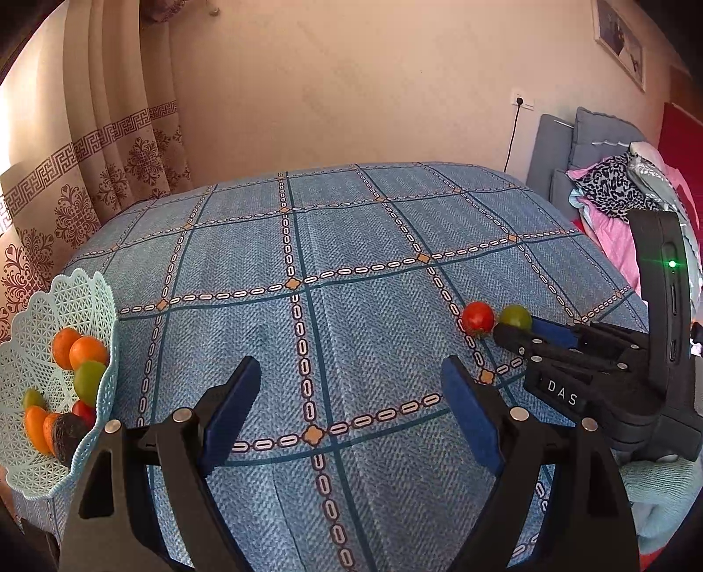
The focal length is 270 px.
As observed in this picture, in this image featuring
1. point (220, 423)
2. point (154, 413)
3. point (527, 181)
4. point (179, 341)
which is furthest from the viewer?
point (527, 181)

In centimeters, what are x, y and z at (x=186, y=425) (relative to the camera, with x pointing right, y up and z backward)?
(-4.9, -4.1, -6.3)

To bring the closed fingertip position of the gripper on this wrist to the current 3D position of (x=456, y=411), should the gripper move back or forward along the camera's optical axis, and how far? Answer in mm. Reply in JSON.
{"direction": "back", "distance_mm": 41}

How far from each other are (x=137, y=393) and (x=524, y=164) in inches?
66.61

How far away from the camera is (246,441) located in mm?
136

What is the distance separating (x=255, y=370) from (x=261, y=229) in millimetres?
213

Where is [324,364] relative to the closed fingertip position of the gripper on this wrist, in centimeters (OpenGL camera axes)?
(-1.6, -1.6, -4.7)

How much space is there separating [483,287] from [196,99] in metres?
1.058

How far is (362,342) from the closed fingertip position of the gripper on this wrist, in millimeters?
62

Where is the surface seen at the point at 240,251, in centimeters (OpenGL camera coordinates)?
(-11.0, 3.7, -25.7)

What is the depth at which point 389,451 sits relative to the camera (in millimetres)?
137

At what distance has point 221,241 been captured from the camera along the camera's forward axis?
0.266 m

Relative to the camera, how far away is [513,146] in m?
1.066

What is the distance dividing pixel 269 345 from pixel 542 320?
8.29 inches

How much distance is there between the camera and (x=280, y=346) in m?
0.187

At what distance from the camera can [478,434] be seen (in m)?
0.071

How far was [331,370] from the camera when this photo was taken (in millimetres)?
175

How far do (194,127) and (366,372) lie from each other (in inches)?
41.32

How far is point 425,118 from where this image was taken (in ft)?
3.061

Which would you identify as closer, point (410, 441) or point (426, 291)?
point (410, 441)

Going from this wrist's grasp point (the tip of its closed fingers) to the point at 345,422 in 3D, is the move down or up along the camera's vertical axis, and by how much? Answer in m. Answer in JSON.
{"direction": "down", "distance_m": 0.046}

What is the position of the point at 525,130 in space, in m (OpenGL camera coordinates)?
(0.920, 0.822, -1.003)

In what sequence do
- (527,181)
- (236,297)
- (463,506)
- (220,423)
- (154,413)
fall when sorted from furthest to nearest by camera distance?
(527,181) > (236,297) > (154,413) > (463,506) > (220,423)

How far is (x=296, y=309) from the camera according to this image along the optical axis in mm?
208

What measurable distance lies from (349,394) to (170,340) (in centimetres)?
14.4

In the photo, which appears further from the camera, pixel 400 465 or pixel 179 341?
pixel 179 341

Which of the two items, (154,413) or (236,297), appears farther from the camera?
(236,297)
